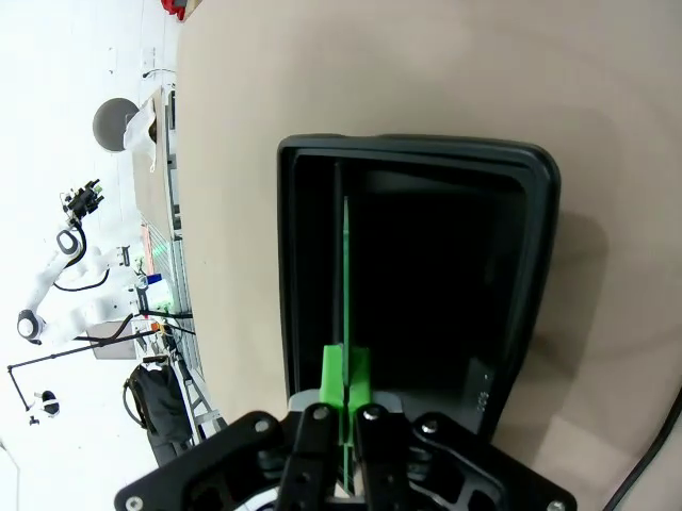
Pixel (360, 25) from pixel (216, 93), distance? (in centimetres) Digits only.
Answer:
21.8
camera to pixel (32, 371) distance pls
(in centimetres) Digits only.
Answer:
222.4
Looking at this photo, what's the depth of pixel (634, 473)? (in centimetres) Digits only.
Answer:
9.1
Is pixel (512, 340) or is pixel (204, 287) the farther one from the camera?
Answer:
pixel (204, 287)
